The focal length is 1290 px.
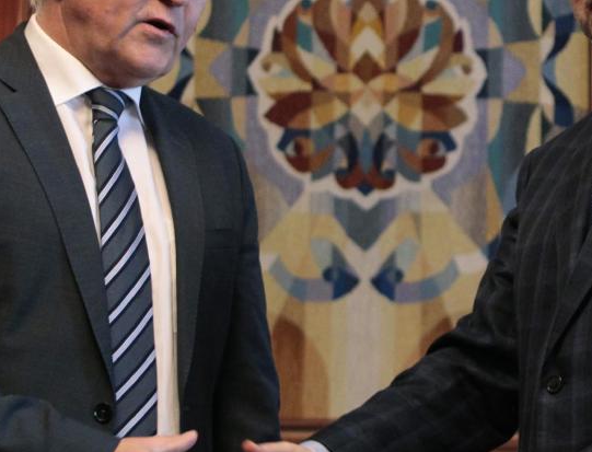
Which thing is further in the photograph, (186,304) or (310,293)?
(310,293)

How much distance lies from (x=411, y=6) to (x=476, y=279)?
2.69 feet

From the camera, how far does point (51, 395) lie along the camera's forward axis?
1798mm

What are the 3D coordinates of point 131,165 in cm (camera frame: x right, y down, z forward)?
(-26, -10, 205)

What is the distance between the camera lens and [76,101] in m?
2.04

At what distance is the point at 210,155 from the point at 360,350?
1.57 m

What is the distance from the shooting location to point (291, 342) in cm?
365

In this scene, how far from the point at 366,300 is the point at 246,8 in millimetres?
926

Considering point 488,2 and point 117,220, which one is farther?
point 488,2

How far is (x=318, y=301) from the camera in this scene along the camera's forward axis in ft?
12.0

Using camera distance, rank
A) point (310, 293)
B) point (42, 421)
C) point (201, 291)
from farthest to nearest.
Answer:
point (310, 293), point (201, 291), point (42, 421)

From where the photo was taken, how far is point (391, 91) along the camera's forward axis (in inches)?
146

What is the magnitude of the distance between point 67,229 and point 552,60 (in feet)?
7.05

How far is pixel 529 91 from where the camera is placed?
3.66 m

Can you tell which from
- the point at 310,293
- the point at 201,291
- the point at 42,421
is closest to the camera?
the point at 42,421

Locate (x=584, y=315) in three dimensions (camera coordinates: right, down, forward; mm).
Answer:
(405, 126, 1790)

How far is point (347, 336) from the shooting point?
364 cm

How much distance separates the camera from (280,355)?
365 cm

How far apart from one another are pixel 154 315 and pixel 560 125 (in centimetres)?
200

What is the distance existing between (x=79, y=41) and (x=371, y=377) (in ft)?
5.89

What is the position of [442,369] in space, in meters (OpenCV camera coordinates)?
(0.25, 0.24, 2.16)

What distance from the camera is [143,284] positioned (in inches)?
75.2

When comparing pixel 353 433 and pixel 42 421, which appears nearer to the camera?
pixel 42 421
